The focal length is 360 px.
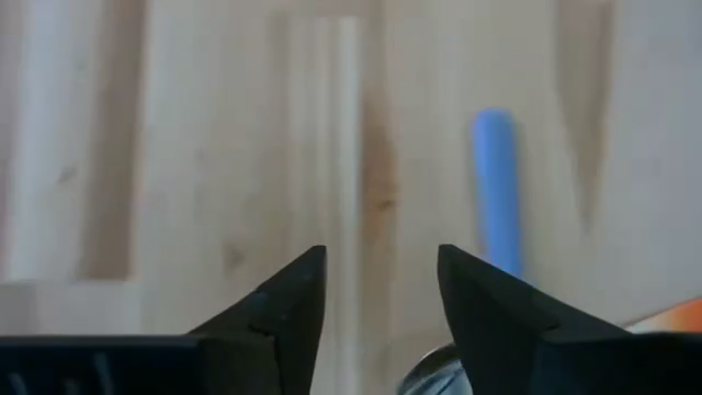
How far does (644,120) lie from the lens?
0.171 m

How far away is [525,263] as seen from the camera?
6.19 inches

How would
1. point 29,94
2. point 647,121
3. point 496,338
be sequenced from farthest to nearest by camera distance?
1. point 647,121
2. point 29,94
3. point 496,338

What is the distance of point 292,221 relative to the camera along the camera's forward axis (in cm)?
14.6

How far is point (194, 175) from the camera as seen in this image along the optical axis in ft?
0.467

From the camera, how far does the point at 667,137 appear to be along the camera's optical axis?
17.2 cm

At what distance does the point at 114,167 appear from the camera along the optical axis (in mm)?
139

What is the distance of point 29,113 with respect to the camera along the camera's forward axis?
0.136 m

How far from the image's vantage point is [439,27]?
161mm

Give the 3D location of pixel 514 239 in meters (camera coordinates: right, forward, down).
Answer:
(0.071, 0.156, 0.017)

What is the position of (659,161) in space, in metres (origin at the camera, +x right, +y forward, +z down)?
(0.149, 0.170, -0.019)

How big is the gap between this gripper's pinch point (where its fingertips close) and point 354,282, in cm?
4.1

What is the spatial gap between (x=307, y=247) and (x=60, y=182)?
98 mm

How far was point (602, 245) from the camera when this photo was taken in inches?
6.41

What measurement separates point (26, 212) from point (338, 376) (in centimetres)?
13.6

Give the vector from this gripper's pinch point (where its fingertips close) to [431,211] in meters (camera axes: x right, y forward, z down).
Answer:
(0.024, 0.044, -0.014)

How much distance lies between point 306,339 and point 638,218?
172mm

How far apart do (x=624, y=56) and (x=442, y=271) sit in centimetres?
15.8

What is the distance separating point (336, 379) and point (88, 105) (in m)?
0.147

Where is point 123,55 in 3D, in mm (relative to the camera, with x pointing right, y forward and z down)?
(-93, 142, -59)

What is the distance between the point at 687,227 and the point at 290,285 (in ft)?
0.649

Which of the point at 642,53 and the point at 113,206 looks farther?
the point at 642,53

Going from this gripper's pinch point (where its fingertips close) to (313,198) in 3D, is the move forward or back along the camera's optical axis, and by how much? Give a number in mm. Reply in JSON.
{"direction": "forward", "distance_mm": 38}

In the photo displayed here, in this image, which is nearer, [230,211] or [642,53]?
[230,211]

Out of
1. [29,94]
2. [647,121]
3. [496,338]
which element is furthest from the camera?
[647,121]

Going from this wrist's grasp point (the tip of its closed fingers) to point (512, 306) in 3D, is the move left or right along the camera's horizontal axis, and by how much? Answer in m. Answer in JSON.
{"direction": "right", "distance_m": 0.020}

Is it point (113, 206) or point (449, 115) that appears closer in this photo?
point (113, 206)
